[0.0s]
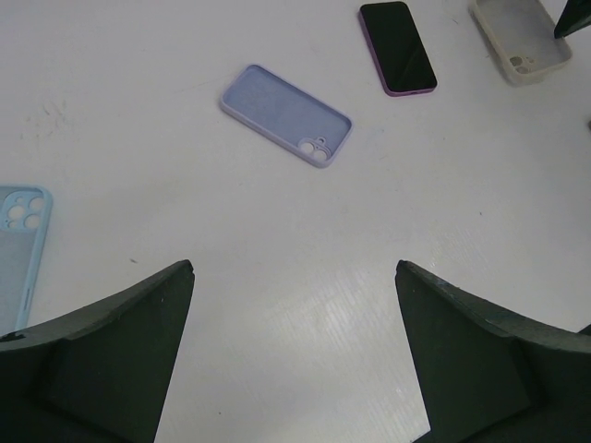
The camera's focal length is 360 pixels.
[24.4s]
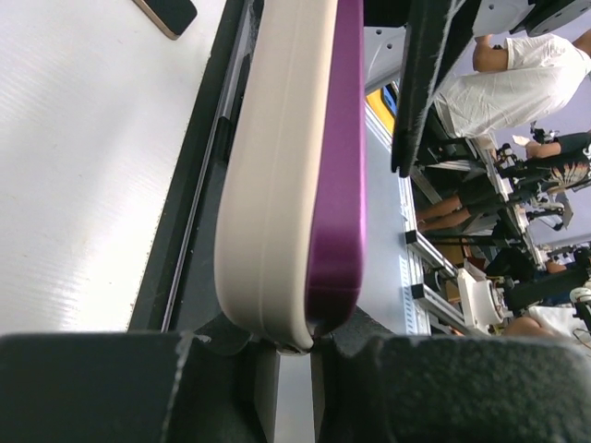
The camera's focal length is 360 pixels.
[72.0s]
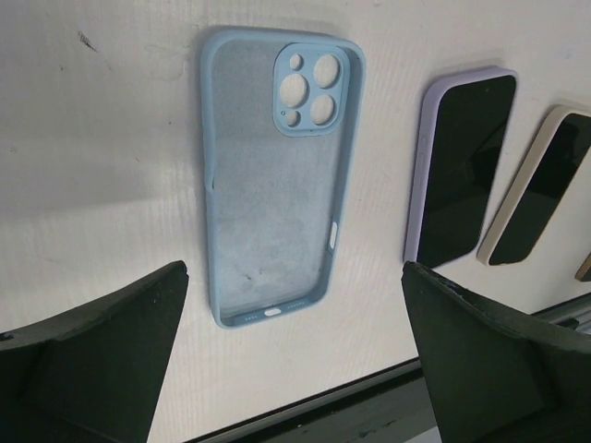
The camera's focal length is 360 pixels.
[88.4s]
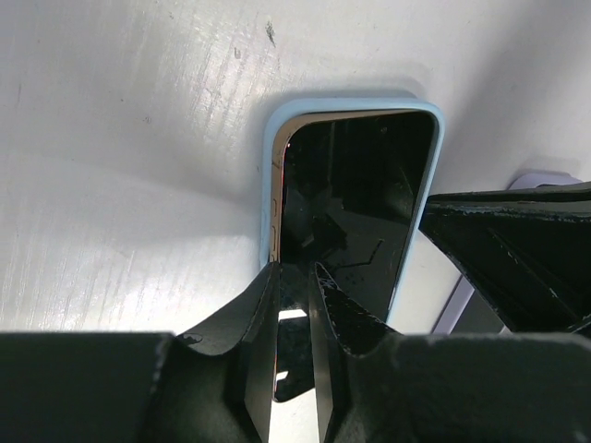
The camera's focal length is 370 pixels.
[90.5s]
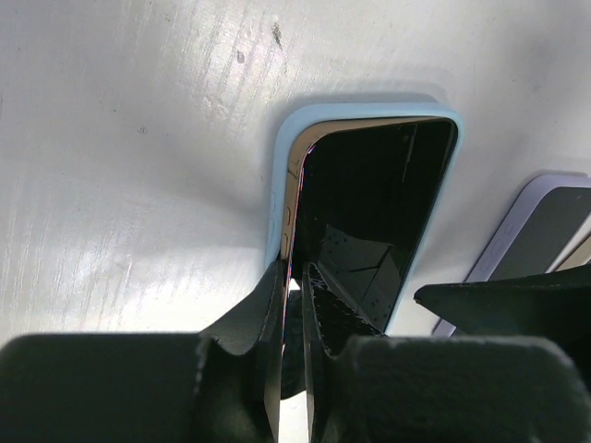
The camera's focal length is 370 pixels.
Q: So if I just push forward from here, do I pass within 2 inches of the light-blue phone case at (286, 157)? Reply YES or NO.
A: YES
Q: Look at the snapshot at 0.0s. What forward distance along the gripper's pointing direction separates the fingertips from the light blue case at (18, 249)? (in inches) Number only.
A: 4.8
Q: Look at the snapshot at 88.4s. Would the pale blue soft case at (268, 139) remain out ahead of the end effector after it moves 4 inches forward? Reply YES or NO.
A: NO
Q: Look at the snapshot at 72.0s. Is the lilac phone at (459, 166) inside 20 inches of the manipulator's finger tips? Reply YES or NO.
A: YES
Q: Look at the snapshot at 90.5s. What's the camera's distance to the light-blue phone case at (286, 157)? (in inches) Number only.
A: 5.4
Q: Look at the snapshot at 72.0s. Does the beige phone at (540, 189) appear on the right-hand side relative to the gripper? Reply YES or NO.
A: YES
